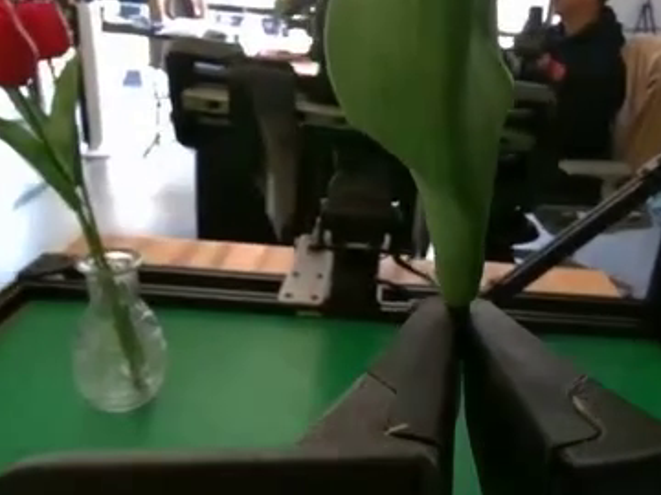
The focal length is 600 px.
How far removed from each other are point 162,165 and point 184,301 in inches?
131.56

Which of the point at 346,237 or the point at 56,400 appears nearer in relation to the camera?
the point at 56,400

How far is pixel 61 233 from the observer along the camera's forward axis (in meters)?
2.903

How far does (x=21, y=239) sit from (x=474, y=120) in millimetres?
3054

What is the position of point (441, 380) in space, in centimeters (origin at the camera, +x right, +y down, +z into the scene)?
(1.4, 1.6, 7.3)

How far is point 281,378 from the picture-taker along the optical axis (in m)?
0.590

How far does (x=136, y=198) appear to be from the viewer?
332.9 cm

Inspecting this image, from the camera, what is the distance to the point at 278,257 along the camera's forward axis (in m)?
0.828

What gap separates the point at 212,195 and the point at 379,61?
1.783m

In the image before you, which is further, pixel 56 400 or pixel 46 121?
pixel 56 400

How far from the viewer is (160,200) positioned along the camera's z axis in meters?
3.315

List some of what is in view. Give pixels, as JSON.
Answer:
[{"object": "green leaf", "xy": [456, 242]}]

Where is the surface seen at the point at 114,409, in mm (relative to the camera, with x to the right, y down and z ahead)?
(-183, 139, 539)

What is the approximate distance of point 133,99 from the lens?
4166 millimetres

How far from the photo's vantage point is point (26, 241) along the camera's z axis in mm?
2800

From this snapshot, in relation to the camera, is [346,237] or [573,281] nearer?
[346,237]

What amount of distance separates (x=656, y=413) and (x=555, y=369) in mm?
575

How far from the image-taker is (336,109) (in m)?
0.299
